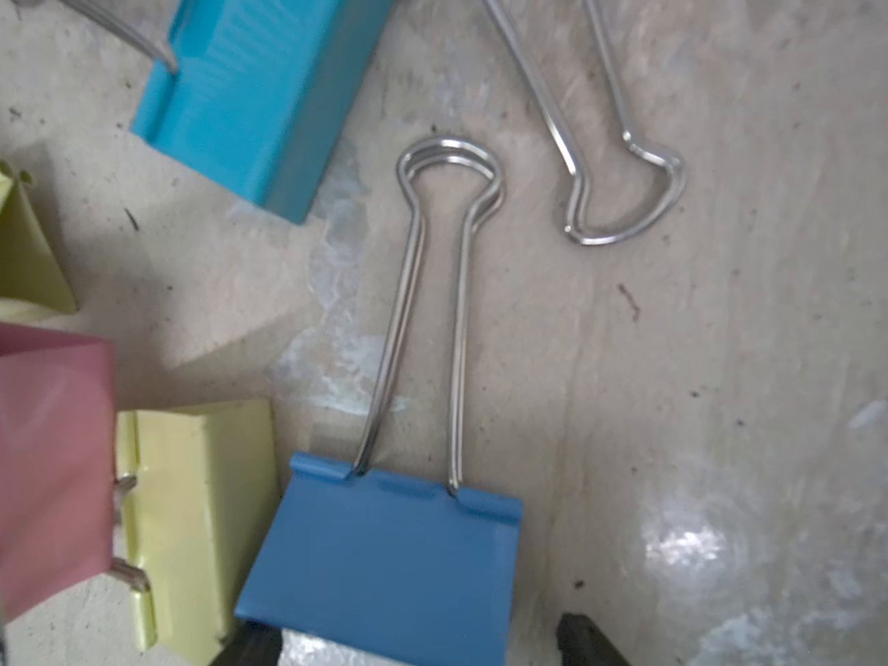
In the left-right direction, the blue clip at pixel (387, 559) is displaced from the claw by 0.007m left.
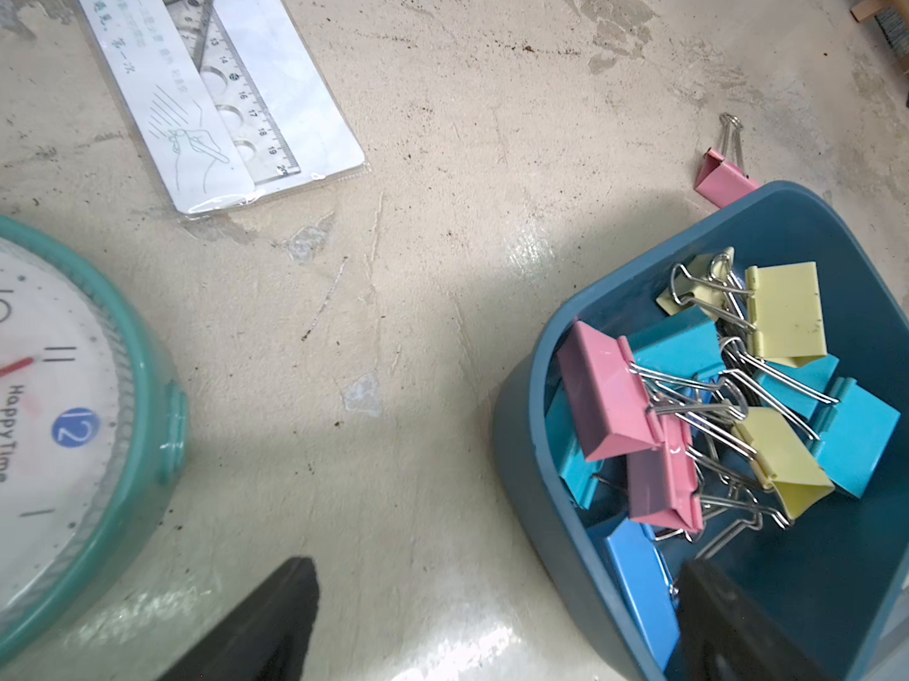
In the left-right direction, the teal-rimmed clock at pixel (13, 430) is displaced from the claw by 0.123m left.
